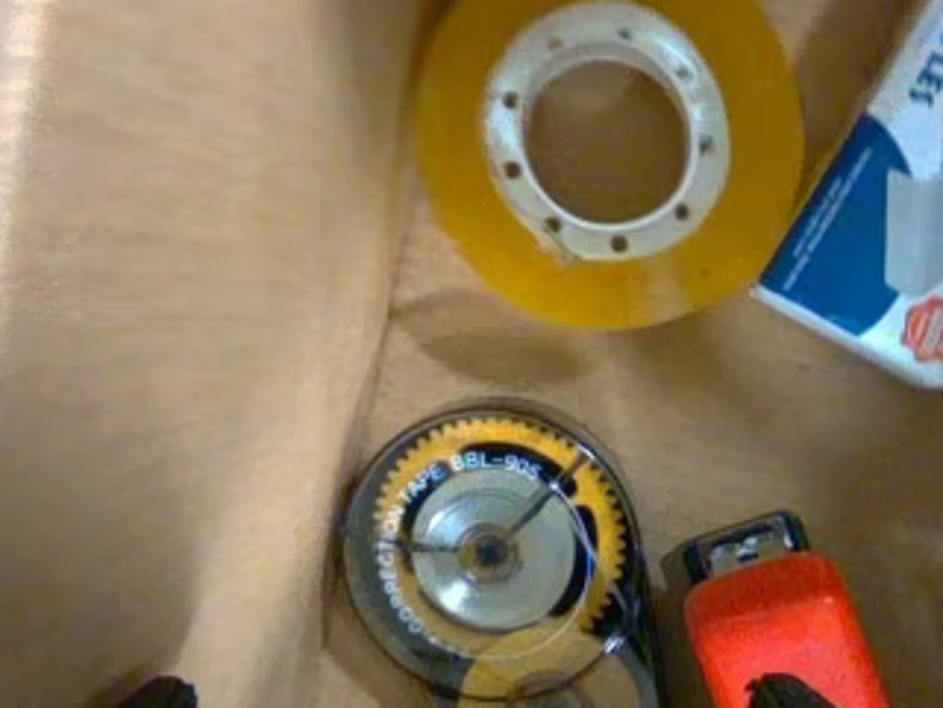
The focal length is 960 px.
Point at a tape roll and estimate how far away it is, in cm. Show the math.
Position in the image: (615, 1)
Edges: (429, 194), (785, 64)
Apparent size = √((785 - 429)² + (194 - 64)²) = 379 px
Real size ≈ 5.4 cm
Distance = focal length · real size / apparent size = 960 · 5.4 / 379 = 13.7 cm
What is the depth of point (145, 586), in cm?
9.5
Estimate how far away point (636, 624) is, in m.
0.155
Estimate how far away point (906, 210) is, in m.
0.133
